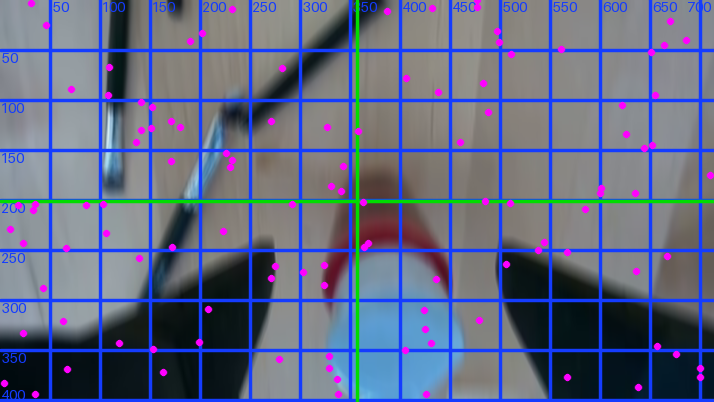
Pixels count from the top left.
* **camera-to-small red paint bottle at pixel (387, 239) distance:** 9 centimetres
